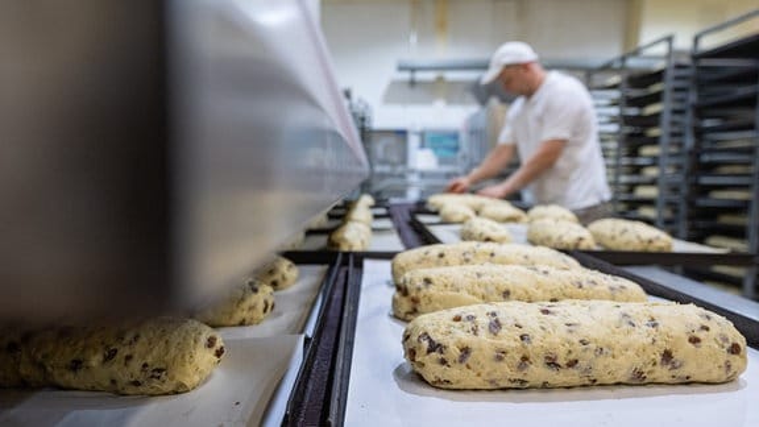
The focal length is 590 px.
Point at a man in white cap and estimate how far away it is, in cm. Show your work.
Location: (544, 139)
Opposite edges: (509, 42), (585, 223)
Apparent size = √((585 - 509)² + (223 - 42)²) = 196 px
Real size ≈ 83.8 cm
Depth = focal length · real size / apparent size = 590 · 83.8 / 196 = 252.3 cm
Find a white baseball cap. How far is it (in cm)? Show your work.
Location: (507, 58)
Opposite edges: (480, 78), (529, 45)
Apparent size = √((529 - 480)² + (78 - 45)²) = 59 px
Real size ≈ 25.4 cm
Depth = focal length · real size / apparent size = 590 · 25.4 / 59 = 254.0 cm
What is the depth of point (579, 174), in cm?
249.7
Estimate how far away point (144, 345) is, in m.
0.946
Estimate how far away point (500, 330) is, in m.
0.983
